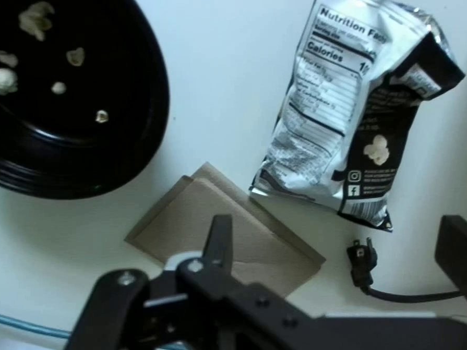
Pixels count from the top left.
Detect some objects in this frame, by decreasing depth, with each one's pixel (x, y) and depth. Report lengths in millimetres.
brown paper napkin: [266, 252]; 380 mm
black power plug: [363, 258]; 364 mm
popcorn piece: [102, 116]; 305 mm
popcorn piece: [75, 57]; 280 mm
popcorn piece: [34, 21]; 267 mm
popcorn bag: [363, 70]; 234 mm

